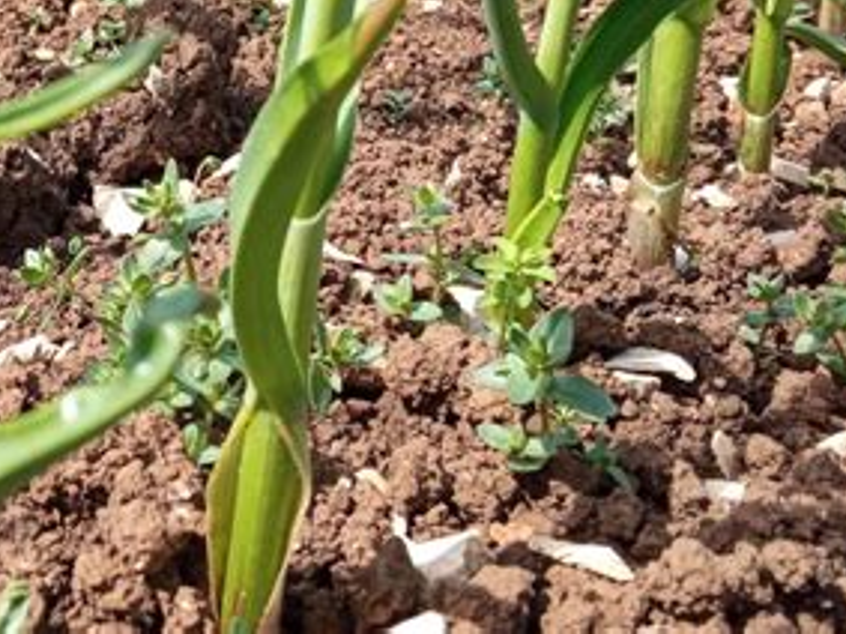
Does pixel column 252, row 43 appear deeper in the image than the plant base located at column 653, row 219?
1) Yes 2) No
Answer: 1) Yes
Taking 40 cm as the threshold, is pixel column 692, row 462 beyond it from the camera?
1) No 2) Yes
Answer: 2) Yes
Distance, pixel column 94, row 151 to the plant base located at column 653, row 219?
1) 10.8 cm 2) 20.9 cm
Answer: 2) 20.9 cm
